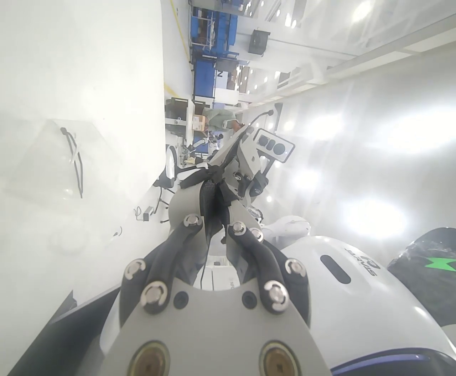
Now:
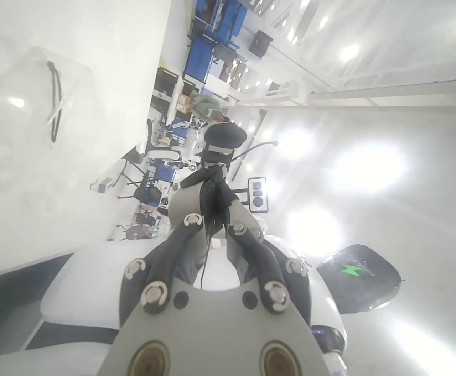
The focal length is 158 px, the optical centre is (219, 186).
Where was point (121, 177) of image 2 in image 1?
[159, 203]
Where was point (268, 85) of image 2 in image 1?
[277, 77]
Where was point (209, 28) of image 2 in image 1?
[206, 48]
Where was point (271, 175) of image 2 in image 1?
[305, 167]
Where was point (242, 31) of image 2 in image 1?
[238, 38]
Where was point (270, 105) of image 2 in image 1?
[285, 96]
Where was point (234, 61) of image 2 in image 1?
[237, 67]
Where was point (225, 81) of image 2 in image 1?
[233, 89]
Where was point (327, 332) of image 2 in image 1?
[431, 357]
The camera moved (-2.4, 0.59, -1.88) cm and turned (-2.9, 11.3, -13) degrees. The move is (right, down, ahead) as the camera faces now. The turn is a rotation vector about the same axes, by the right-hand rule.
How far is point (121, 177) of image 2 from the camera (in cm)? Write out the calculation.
Match in image 1: (159, 203)
Lens distortion: small
Corrected for the turn = (159, 203) rotated by (2.9, -11.3, 13) degrees = (119, 177)
Disparity in x = 119 - 121 = -2 px, too small to triangulate
Depth by eye: about 287.0 cm
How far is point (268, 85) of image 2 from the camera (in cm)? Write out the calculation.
Match in image 1: (277, 77)
Lens distortion: small
Corrected for the turn = (277, 77) rotated by (2.9, -11.3, 13) degrees = (268, 85)
Disparity in x = 268 - 268 = 0 px, too small to triangulate
Depth by eye: about 568.8 cm
